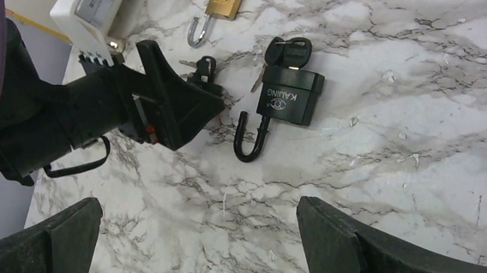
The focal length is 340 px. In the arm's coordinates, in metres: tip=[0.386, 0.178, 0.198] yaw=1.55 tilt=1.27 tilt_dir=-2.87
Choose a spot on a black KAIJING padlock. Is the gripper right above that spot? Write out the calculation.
Black KAIJING padlock: at (291, 89)
Spot straight below the gripper: (350, 227)
Offset right in the image ≈ -0.026 m
Offset up in the image ≈ 0.122 m
Image right, in the arm's axes = (cos(yaw), sin(yaw)) = (cos(1.55), sin(1.55)) = (0.021, 1.000)
Image up, in the arm's axes = (-sin(yaw), cos(yaw)) = (-1.000, 0.021)
Move = offset right · image right + offset up · image up = -0.026 · (0.021, 1.000) + 0.122 · (-1.000, 0.021) = (-0.123, -0.023) m
New position = tip + move = (0.386, 0.178) + (-0.123, -0.023) = (0.263, 0.155) m
Distance to move = √((-0.123)² + (-0.023)²) = 0.125 m
Lined up (within 0.02 m)? 0.125 ≥ 0.02, so no
